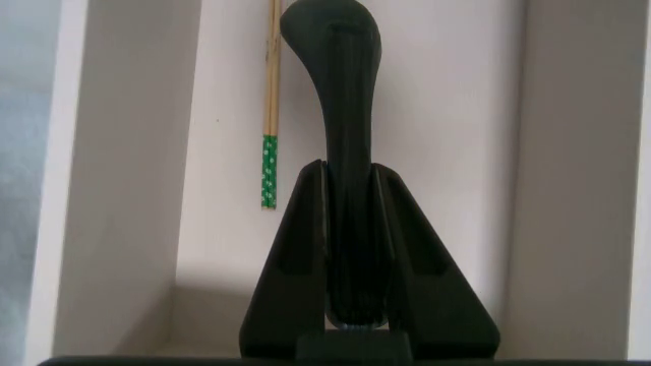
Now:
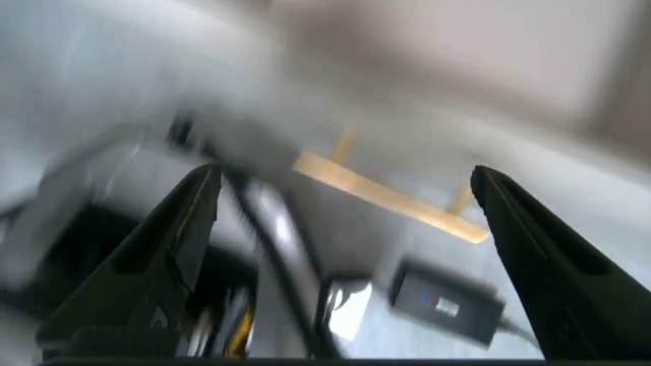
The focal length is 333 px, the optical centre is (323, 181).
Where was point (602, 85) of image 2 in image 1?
[489, 271]
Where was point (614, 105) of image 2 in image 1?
[506, 289]
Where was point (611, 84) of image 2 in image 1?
[497, 268]
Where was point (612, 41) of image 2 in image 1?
[483, 227]
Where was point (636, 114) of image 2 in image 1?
[522, 312]
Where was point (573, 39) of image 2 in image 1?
[446, 235]
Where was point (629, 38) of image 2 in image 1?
[496, 220]
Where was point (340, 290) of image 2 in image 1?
out of view
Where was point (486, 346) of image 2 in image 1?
out of view
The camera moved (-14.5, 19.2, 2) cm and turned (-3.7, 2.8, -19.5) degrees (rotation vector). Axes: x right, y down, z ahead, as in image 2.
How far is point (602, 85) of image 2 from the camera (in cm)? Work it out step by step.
In image 1: (489, 271)
Lens distortion: small
Corrected for the turn = (489, 271) rotated by (3.7, -2.8, 19.5) degrees = (432, 292)
Parallax in y = 292 − 85 = 207 px
Pixels from centre = 292 − 181 = 111 px
Depth = (focal length × move down − pixels from centre × move ahead) ÷ parallax = (333 × 19.2 − 111 × 2) ÷ 207 = (6393.6 − 222) ÷ 207 = 6171.6 ÷ 207 = 29.8 cm
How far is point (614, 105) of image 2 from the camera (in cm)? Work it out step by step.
In image 1: (506, 289)
Lens distortion: small
Corrected for the turn = (506, 289) rotated by (3.7, -2.8, 19.5) degrees = (441, 313)
Parallax in y = 313 − 105 = 208 px
Pixels from centre = 313 − 181 = 132 px
Depth = (focal length × move down − pixels from centre × move ahead) ÷ parallax = (333 × 19.2 − 132 × 2) ÷ 208 = (6393.6 − 264) ÷ 208 = 6129.6 ÷ 208 = 29.5 cm
